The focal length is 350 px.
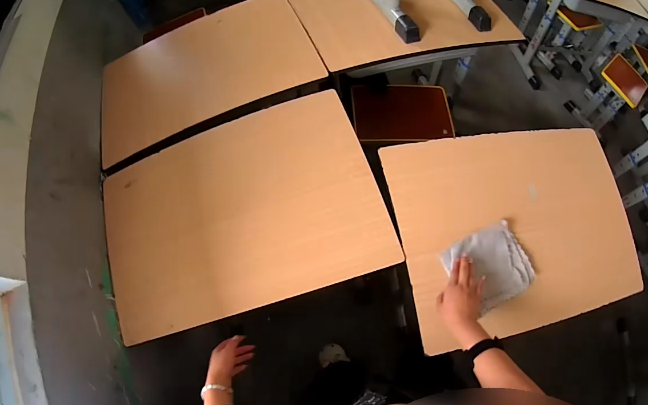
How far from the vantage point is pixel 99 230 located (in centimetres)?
74.8

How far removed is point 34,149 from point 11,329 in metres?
0.381

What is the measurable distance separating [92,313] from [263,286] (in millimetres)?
387

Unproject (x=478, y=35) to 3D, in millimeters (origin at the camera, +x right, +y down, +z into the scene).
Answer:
(444, -506, 875)

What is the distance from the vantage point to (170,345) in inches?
42.69

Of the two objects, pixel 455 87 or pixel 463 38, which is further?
pixel 455 87

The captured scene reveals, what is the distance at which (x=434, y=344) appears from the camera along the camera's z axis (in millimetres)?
594

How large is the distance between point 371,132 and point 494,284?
63.5 centimetres

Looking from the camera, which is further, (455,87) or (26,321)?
(455,87)

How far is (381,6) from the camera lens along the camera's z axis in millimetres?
899

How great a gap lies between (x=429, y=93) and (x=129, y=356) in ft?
3.969

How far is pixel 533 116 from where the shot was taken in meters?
1.625

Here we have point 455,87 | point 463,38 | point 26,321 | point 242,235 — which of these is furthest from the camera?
point 455,87

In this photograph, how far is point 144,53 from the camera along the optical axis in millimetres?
955

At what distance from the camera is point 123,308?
685mm

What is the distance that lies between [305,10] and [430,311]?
890mm

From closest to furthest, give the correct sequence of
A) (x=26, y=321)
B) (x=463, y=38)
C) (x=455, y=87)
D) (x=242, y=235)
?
(x=26, y=321), (x=242, y=235), (x=463, y=38), (x=455, y=87)

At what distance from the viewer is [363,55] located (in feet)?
2.882

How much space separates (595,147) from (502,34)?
1.359 ft

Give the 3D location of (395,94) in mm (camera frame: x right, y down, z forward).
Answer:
(247, -380, 1167)

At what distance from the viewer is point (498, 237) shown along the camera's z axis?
67.0 centimetres

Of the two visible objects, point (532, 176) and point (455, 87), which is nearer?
point (532, 176)

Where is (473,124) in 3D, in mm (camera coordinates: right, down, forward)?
(771, -434, 1688)
